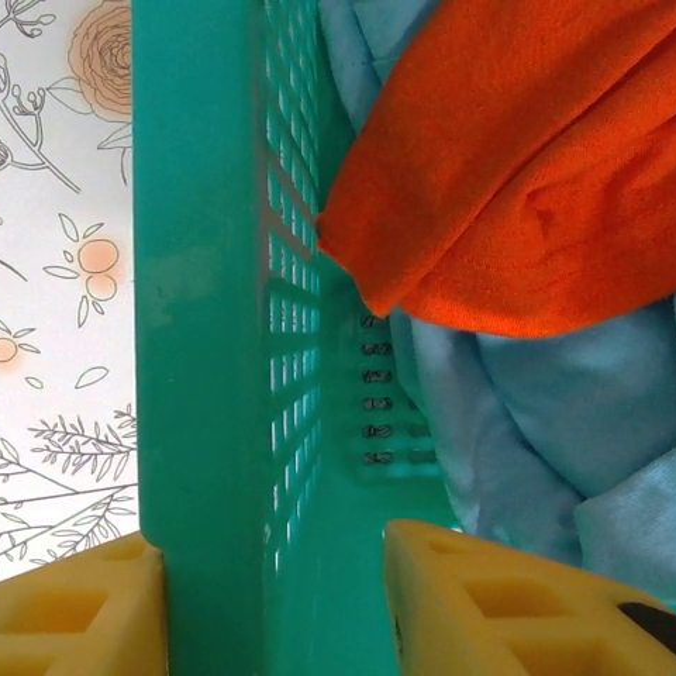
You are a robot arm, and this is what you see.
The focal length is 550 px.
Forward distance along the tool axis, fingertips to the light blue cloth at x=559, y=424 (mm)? ~45 mm
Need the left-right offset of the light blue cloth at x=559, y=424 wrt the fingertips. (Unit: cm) 7 cm to the right
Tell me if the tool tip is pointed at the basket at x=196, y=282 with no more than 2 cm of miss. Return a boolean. false
